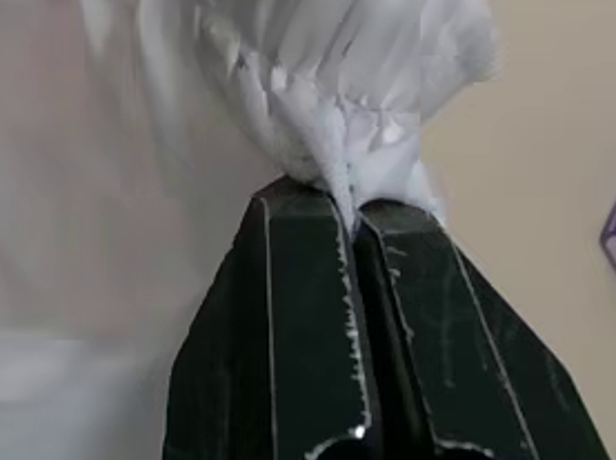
Query: I'd like the distance from the camera to the point at (456, 392). No need to be exact. Answer in a sentence.
Result: The depth at the point at (456, 392) is 64 mm.
Query: What's the z-distance of the point at (356, 205) from the camera? No need to be exact. Answer in a sentence.
Result: The depth of the point at (356, 205) is 84 mm.
Query: For this image, is the point at (332, 392) less than 100 mm away from the camera?
Result: Yep
Query: Could you estimate how far the point at (545, 436) is from the camera? No need to be exact. Answer in a sentence.
Result: The photo places the point at (545, 436) at a depth of 63 mm.
Query: From this vantage point, how far off is the point at (185, 425)? No need to be exact. Answer in a sentence.
Result: The point at (185, 425) has a depth from the camera of 63 mm.
